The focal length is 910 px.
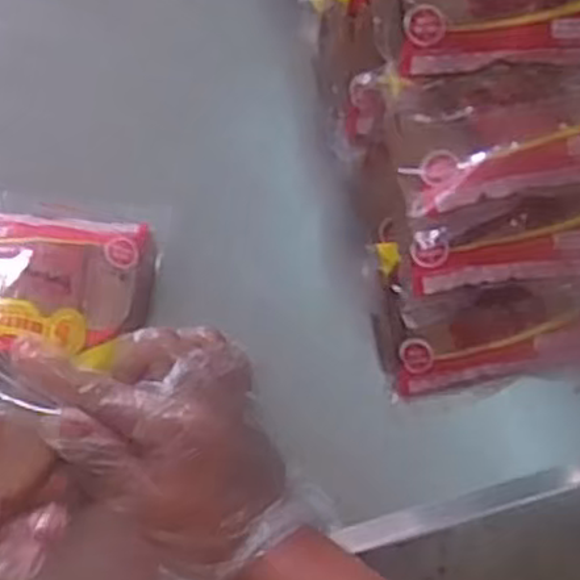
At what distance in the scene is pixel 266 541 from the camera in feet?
1.716

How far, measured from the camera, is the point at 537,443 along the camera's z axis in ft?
2.034

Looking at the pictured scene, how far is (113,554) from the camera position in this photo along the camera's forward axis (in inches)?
22.85

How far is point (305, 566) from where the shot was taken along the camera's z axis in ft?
1.726

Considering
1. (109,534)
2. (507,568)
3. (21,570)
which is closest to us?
(21,570)

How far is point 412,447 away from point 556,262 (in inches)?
6.44

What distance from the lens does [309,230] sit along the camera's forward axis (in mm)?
644

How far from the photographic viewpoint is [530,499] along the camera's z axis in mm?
614

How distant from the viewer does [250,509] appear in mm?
526

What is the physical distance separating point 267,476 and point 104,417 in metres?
0.106

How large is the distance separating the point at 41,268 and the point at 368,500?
0.863ft

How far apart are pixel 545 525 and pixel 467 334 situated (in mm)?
911

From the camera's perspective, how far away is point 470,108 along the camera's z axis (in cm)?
52.6

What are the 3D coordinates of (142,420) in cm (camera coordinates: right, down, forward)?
(-8.3, 7.3, 51.0)

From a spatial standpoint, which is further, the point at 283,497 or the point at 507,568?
the point at 507,568

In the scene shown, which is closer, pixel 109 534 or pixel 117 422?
pixel 117 422

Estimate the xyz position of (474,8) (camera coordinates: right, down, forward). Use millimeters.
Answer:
(102, -156, 517)

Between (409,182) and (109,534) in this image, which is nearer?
(409,182)

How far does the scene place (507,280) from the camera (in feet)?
1.827

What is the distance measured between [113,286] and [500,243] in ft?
0.782

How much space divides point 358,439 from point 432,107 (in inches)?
9.20

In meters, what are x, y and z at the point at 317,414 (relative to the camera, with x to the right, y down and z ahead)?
(0.019, 0.088, 0.639)

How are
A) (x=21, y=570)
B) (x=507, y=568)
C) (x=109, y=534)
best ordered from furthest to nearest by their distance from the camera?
1. (x=507, y=568)
2. (x=109, y=534)
3. (x=21, y=570)
